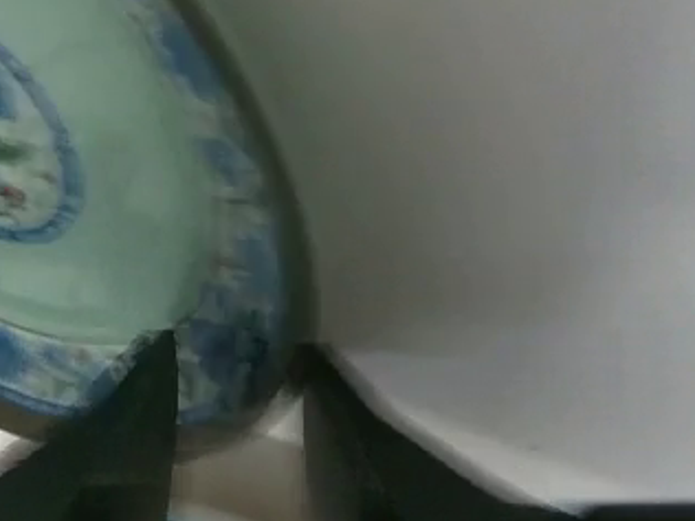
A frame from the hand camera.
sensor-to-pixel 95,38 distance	11 cm
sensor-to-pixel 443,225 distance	12 cm
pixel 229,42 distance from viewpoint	11 cm
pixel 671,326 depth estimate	11 cm
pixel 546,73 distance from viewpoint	10 cm
